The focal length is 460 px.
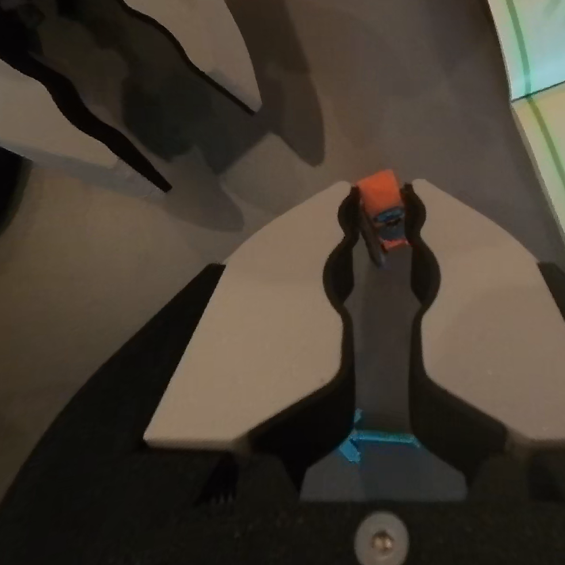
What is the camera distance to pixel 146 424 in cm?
7.5

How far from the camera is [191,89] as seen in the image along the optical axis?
199 mm

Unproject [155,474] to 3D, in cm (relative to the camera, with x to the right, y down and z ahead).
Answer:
(-1.5, 2.3, 6.9)

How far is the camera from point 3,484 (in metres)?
0.23

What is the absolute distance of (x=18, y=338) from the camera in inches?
8.93

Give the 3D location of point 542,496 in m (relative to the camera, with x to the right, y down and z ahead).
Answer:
(0.035, 0.028, 0.060)

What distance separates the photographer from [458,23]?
0.539ft

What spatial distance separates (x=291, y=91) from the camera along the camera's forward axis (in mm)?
187

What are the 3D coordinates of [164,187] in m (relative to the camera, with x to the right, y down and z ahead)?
(-0.036, -0.033, 0.160)

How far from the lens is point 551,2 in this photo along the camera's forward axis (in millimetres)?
134

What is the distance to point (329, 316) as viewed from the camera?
0.275 ft

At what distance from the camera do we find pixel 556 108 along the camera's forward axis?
0.15 meters
